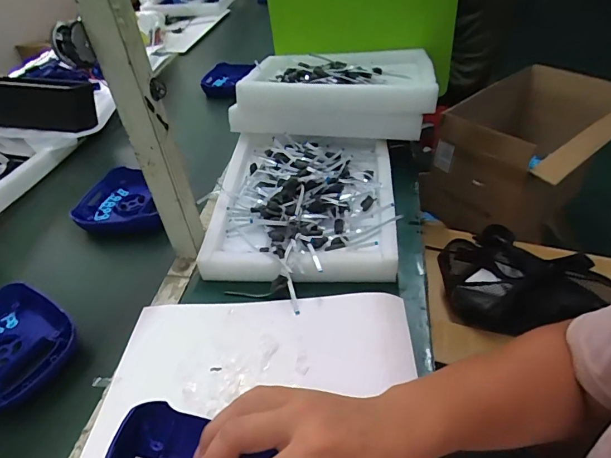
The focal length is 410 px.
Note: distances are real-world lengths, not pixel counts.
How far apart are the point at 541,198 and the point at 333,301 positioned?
946 millimetres

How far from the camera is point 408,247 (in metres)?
0.608

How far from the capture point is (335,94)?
70.2 cm

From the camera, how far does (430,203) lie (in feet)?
4.169

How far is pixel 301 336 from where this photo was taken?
20.20 inches

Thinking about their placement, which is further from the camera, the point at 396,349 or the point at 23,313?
the point at 23,313

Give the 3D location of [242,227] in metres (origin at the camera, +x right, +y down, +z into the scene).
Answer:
(-0.098, -0.003, 0.638)

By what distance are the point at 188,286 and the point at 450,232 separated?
19.81 inches

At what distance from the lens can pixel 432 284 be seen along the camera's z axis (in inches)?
30.55

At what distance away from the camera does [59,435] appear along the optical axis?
1.774 ft

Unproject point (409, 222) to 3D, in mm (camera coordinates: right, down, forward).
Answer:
(165, -11, 649)

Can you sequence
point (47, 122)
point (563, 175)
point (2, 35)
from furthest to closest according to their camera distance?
point (2, 35) → point (563, 175) → point (47, 122)

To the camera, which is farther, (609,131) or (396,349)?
(609,131)

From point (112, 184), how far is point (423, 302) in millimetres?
604

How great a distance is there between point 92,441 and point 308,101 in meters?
0.576

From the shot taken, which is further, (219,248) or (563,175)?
(563,175)

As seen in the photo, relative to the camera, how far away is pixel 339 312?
1.737 ft

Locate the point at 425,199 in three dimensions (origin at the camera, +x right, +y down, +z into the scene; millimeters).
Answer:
(372, -92, 1263)

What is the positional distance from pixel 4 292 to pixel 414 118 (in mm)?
693

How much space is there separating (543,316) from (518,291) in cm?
5.0

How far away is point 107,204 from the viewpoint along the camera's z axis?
0.769 meters

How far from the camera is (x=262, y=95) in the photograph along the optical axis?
70.3 centimetres

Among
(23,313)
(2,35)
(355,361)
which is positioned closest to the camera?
(355,361)
